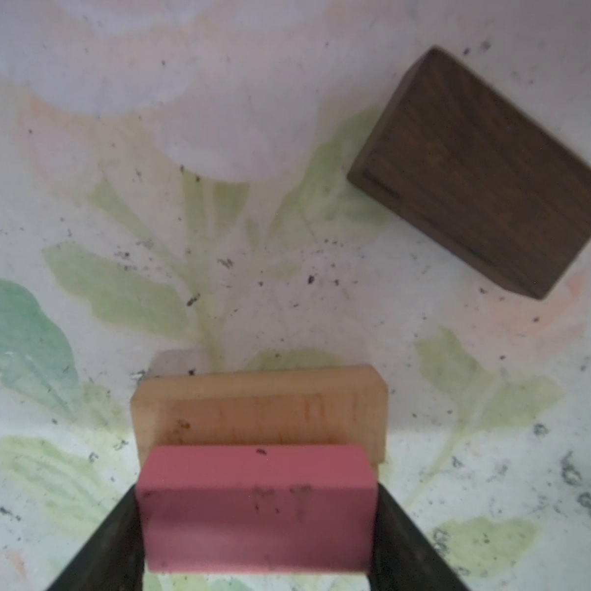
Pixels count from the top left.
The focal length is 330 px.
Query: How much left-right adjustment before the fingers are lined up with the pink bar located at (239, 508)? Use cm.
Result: 0.4 to the left
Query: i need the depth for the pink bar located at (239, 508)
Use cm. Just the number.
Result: 8.2
